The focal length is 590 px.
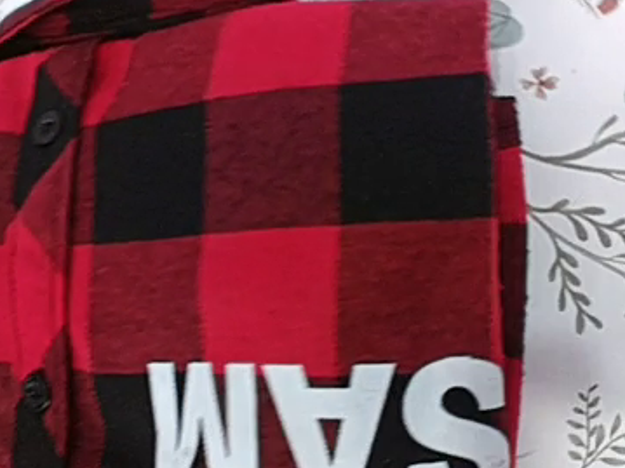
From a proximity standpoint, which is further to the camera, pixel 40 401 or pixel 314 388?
pixel 40 401

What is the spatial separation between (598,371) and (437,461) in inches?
2.34

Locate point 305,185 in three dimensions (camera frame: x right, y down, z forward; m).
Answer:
(-0.002, -0.013, 0.155)

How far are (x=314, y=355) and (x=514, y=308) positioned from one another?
0.05m

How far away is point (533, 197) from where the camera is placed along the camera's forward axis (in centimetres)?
16.8

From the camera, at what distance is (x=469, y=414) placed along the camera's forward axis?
5.33 inches

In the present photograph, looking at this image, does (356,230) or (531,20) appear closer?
(356,230)

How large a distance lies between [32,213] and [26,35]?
8.5 centimetres

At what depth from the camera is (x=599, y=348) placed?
15.7 centimetres

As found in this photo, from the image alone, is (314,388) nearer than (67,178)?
Yes

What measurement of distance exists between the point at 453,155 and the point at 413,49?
1.26 inches

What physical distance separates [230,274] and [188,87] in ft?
0.19

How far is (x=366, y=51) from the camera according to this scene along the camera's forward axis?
0.514 feet

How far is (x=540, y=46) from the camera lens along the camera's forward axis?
0.17 metres

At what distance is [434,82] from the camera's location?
149 mm

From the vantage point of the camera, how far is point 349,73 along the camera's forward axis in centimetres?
15.7

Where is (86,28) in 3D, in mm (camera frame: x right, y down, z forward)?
(-90, -80, 213)

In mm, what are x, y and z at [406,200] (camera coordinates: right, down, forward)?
(23, -8, 147)

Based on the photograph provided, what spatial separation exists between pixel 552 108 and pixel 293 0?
90mm

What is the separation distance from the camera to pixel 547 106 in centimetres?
17.0

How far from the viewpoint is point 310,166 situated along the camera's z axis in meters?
0.15
